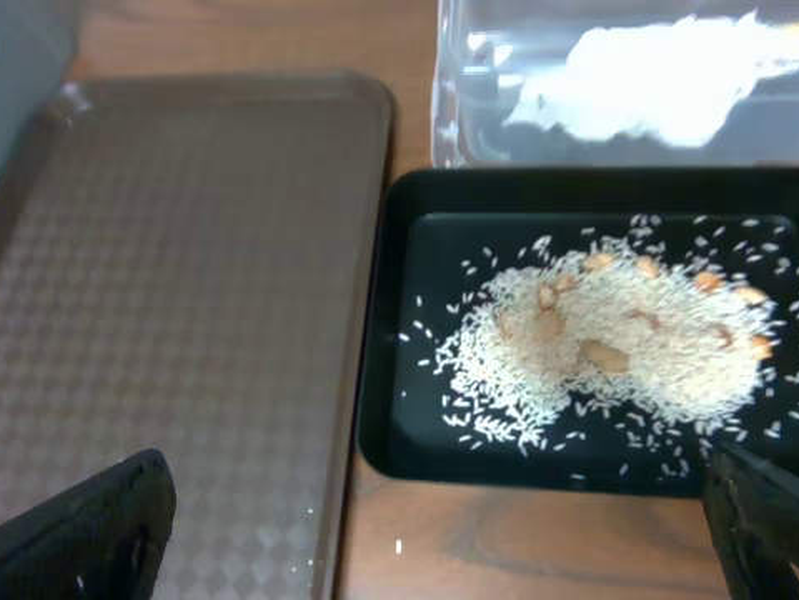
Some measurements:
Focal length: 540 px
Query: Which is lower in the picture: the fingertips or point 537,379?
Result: the fingertips
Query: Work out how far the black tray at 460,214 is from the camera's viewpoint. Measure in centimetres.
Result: 36.7
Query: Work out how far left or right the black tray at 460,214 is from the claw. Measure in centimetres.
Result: right by 2.0
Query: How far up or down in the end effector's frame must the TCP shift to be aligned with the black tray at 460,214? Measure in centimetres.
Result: down by 3.0
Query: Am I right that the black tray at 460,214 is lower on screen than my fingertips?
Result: no
